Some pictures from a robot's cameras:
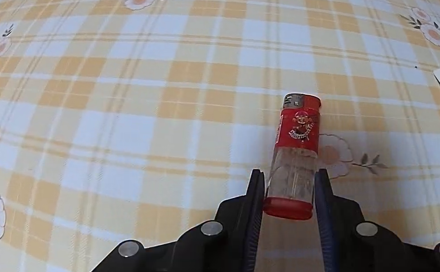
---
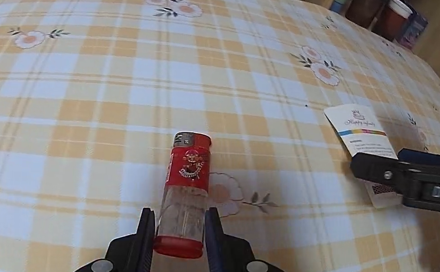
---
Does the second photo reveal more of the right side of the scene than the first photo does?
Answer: Yes.
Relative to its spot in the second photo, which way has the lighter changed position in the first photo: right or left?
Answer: Right.
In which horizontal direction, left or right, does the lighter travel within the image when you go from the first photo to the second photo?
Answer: Left.
